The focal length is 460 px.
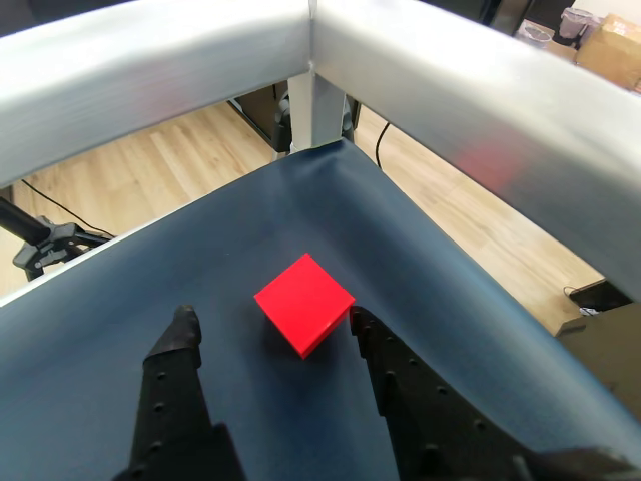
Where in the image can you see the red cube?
(303, 302)

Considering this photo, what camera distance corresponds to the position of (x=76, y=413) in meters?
0.14

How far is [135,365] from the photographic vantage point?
6.13 inches

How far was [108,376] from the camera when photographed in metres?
0.15

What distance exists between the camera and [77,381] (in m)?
0.15

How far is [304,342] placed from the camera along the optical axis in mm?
145

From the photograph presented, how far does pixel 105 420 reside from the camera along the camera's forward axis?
140mm

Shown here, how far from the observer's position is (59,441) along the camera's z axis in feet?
0.43

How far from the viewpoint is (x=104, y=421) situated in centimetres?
13.9
